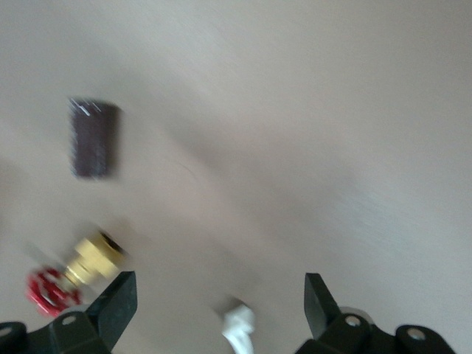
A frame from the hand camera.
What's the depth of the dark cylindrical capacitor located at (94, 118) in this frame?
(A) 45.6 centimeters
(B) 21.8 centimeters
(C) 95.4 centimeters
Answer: B
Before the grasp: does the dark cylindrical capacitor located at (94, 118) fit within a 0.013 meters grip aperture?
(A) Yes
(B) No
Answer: B
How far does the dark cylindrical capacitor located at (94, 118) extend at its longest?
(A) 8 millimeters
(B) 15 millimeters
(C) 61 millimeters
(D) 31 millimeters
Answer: C
